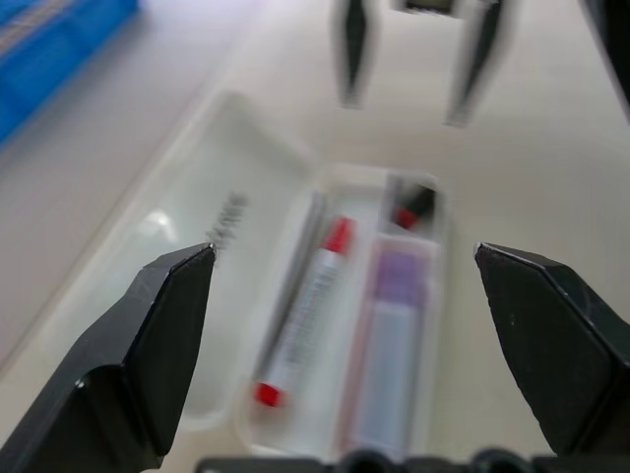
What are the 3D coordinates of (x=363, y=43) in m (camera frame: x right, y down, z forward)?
(0.025, -0.097, 0.192)

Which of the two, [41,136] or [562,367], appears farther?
[41,136]

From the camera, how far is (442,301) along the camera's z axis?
0.719 ft

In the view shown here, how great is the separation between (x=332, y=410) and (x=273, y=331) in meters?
0.05

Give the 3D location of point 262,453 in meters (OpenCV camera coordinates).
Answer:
(-0.024, 0.099, 0.178)

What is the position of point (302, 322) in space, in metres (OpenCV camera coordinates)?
(-0.006, 0.046, 0.213)

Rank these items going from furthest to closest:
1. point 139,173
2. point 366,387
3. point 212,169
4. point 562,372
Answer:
point 139,173, point 212,169, point 366,387, point 562,372

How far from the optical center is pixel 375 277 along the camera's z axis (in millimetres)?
225

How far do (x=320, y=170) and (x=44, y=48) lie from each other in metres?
0.35

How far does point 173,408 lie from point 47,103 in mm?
464

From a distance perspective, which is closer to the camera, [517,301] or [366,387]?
[517,301]

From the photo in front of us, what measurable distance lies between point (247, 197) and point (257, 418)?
12.8 centimetres

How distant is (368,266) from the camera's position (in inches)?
9.24

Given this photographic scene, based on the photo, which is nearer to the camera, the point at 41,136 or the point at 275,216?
the point at 275,216

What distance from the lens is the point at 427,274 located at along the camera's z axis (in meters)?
0.23

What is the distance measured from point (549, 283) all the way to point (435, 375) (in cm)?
13.4

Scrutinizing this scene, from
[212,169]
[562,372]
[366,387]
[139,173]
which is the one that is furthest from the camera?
[139,173]

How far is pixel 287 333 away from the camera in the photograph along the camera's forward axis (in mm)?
207

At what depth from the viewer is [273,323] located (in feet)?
0.70

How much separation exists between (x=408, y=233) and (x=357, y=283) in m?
0.05

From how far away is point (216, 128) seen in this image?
0.822 ft

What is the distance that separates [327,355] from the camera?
206mm

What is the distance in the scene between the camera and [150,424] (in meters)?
0.07
